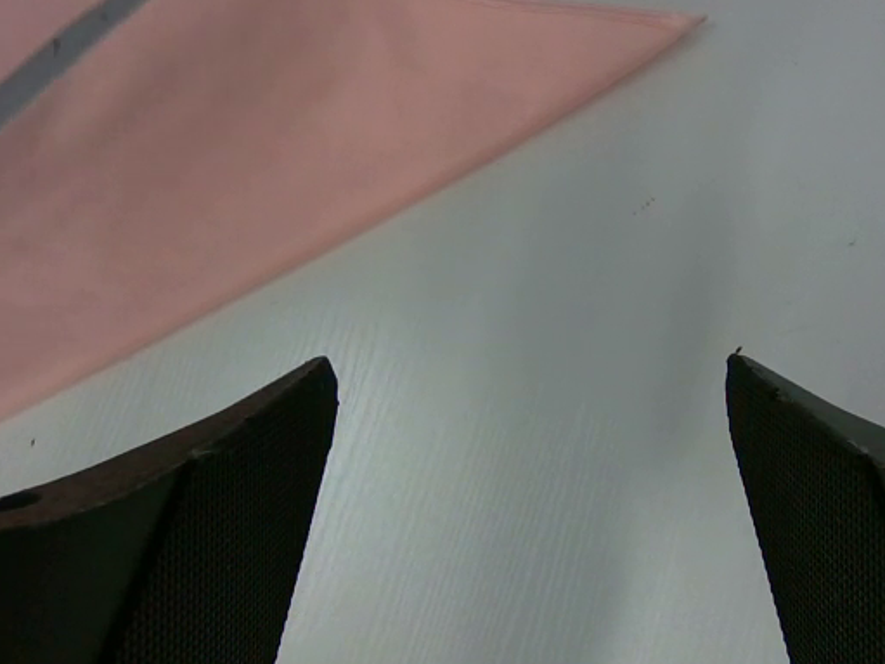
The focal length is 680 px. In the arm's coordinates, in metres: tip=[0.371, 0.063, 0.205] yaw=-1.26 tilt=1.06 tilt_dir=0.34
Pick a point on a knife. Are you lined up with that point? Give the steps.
Knife: pixel (63, 49)
Where the gripper would land if lowered straight down: (554, 392)
Offset right in the image ≈ -0.281 m
Offset up in the image ≈ 0.198 m
Image right, in the arm's axes = (cos(yaw), sin(yaw)) = (cos(-1.26), sin(-1.26)) = (0.306, -0.952)
Image up, in the arm's axes = (-sin(yaw), cos(yaw)) = (0.952, 0.306)
Move = offset right × image right + offset up × image up = -0.281 × (0.306, -0.952) + 0.198 × (0.952, 0.306) = (0.103, 0.328) m
New position = tip + move = (0.371, 0.063) + (0.103, 0.328) = (0.474, 0.391) m
Distance to move = √(0.103² + 0.328²) = 0.344 m
Lined up (within 0.02 m)? 0.344 ≥ 0.02, so no
